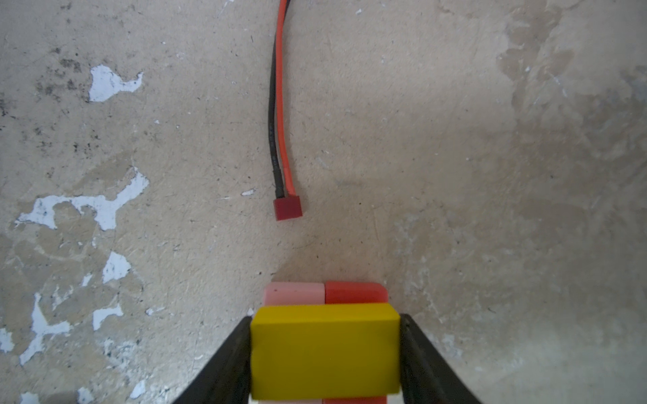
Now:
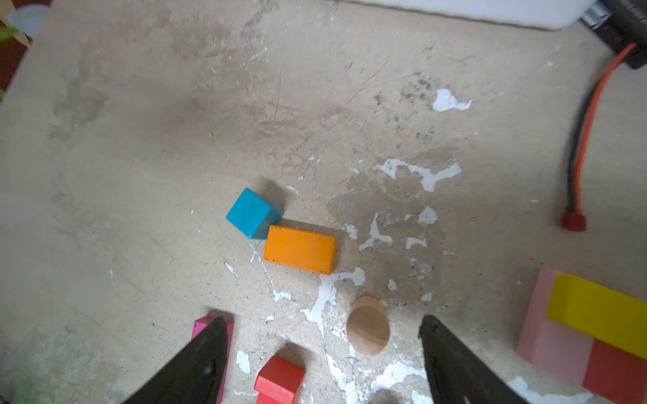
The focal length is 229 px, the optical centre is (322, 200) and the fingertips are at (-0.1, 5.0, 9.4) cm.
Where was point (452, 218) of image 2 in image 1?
[149, 257]
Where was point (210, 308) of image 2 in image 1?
out of view
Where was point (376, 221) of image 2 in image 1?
[40, 306]
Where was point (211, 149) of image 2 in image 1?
out of view
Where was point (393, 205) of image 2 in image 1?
[60, 271]
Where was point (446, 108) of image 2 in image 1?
[110, 95]
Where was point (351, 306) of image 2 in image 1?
out of view
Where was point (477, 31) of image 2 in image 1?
out of view
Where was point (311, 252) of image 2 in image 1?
out of view
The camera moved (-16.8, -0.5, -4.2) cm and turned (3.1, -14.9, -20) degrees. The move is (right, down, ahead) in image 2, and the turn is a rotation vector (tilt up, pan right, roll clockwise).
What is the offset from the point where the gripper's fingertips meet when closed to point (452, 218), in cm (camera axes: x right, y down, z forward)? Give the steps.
Match in image 1: (149, 257)
Lens distortion: small
Corrected for the turn = (149, 257) rotated by (-3.1, 14.9, 20) degrees = (218, 216)
Disparity in x = 218 - 452 = -234 px
Pixels from centre = 218 - 322 = -104 px
Depth = (focal length * move right - pixels from centre * move ahead) / disparity = (229 * (-16.8) - (-104) * (-4.2)) / (-234) = (-3847.2 - 436.8) / (-234) = -4284 / (-234) = 18.3 cm
Right of the camera = (x - centre x) * depth / focal length = (452 - 322) * 18.3 / 229 = 10.4 cm
Down from the camera = (y - centre y) * depth / focal length = (218 - 200) * 18.3 / 229 = 1.4 cm
Offset = (right, down, depth) - fingertips = (10.4, 1.4, 18.3) - (-0.1, 5.0, 9.4) = (10.5, -3.6, 8.9) cm
Between the fingers? no
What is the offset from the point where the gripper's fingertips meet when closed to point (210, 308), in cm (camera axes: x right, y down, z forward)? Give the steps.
Match in image 1: out of view, so can't triangulate
Estimated depth: about 20.7 cm
Right of the camera: about -10.2 cm
Down from the camera: about 9.2 cm
Offset = (right, down, depth) - fingertips = (-10.2, 9.2, 20.7) - (-0.1, 5.0, 9.4) = (-10.1, 4.2, 11.3) cm
Between the fingers? no
